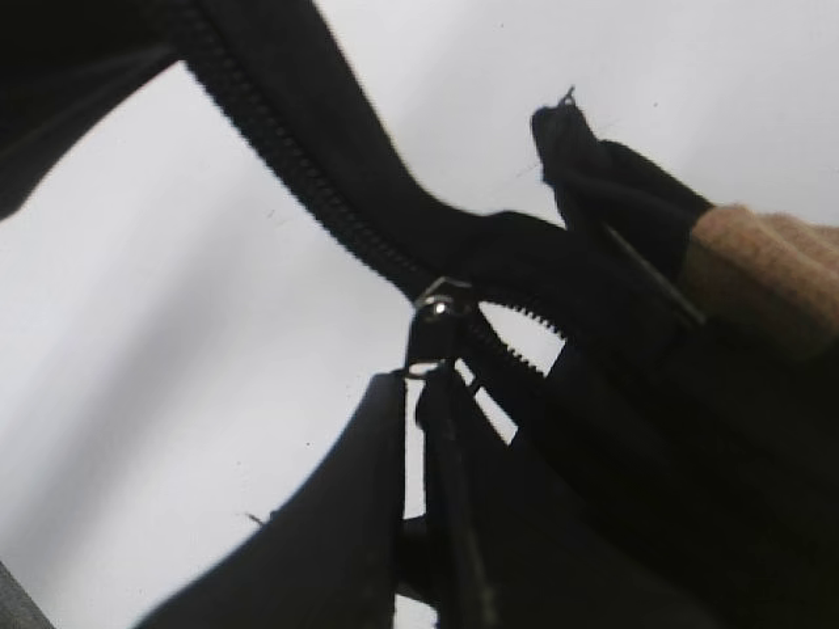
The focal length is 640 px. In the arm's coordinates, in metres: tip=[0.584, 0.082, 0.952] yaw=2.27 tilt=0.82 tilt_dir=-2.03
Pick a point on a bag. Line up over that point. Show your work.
Bag: pixel (574, 540)
Spot straight below the gripper: (578, 464)
Error right in the picture ≈ 0.034 m
Error up in the picture ≈ -0.017 m
Picture right, in the arm's axes = (cos(yaw), sin(yaw)) = (cos(2.27), sin(2.27)) = (-0.644, 0.765)
Picture up, in the arm's axes = (-sin(yaw), cos(yaw)) = (-0.765, -0.644)
Move = error right × picture right + error up × picture up = 0.034 × (-0.644, 0.765) + (-0.017) × (-0.765, -0.644) = (-0.009, 0.037) m
Target = tip + move = (0.584, 0.082) + (-0.009, 0.037) = (0.575, 0.119) m
Distance to move = √((-0.009)² + 0.037²) = 0.038 m
Lined up already (within 0.02 m)? 0.038 ≥ 0.02, so no
